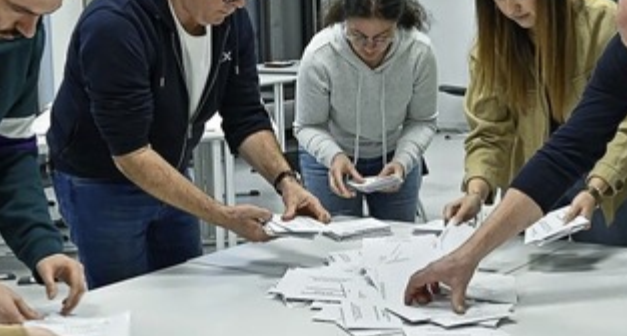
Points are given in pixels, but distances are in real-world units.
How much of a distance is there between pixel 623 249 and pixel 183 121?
1031 mm

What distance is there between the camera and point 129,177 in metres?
2.29

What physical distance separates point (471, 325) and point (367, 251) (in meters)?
0.55

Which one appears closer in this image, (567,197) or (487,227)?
(487,227)

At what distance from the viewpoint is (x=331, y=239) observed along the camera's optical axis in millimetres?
2605

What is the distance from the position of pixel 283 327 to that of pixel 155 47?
748mm

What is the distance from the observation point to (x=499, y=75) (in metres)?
2.64

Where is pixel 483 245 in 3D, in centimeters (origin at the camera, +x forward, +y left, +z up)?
(208, -32, -15)

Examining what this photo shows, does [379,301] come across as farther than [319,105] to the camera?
No

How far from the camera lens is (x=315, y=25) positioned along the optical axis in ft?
29.6

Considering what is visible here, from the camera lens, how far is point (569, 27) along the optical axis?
2.55 meters

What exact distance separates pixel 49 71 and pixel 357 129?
140 inches

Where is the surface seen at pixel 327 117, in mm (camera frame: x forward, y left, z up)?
(3272, -42, 153)

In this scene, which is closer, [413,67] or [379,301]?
[379,301]

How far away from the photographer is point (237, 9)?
2425 millimetres

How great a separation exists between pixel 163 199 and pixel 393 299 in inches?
21.9

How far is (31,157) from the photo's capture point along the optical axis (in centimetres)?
216

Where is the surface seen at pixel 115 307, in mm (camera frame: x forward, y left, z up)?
(2052, 375, -263)

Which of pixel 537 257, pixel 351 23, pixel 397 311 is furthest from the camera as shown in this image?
pixel 351 23

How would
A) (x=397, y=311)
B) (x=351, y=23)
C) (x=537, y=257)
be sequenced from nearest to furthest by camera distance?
(x=397, y=311) < (x=537, y=257) < (x=351, y=23)

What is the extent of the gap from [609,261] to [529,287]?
28 cm

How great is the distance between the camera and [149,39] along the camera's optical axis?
2.33m

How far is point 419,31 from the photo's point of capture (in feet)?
10.7
